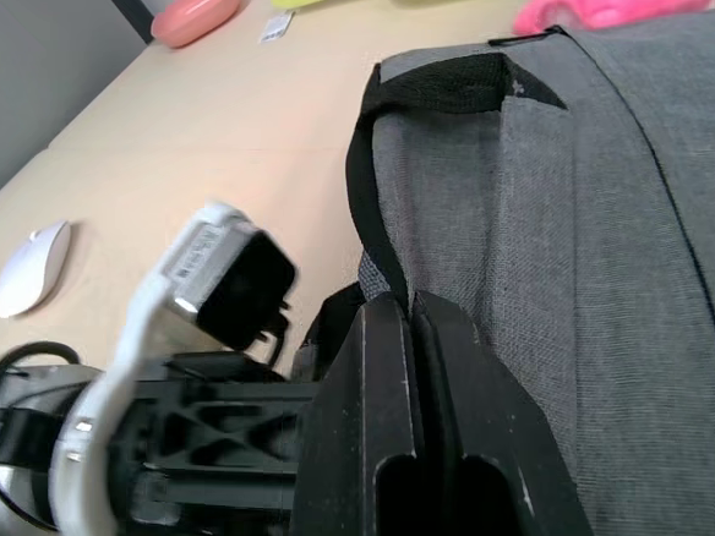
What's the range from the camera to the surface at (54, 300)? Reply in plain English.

Seen from the camera, the surface at (54, 300) lies at a depth of 403 millimetres.

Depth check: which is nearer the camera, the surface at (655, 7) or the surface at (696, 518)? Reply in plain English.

When the surface at (655, 7) and the surface at (696, 518) are compared by distance to the camera, the closer is the surface at (696, 518).

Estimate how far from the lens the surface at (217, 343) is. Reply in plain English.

Relative to the camera, the surface at (217, 343) sits at a depth of 176 millimetres.

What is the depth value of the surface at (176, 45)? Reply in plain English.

The depth of the surface at (176, 45) is 708 millimetres.

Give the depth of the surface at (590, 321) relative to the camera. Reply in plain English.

The distance between the lens and the surface at (590, 321) is 101 millimetres.

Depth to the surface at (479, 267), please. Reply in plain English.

From the viewpoint of this photo, the surface at (479, 267) is 113 millimetres away.

